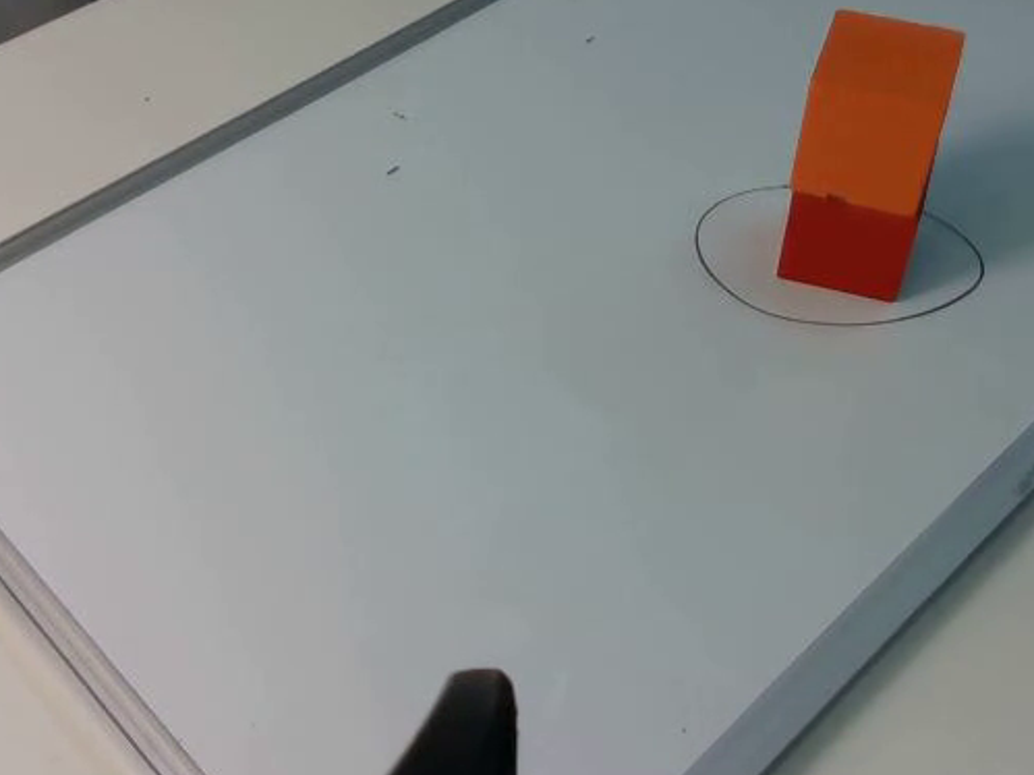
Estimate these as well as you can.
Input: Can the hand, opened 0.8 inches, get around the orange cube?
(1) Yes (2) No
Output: (2) No
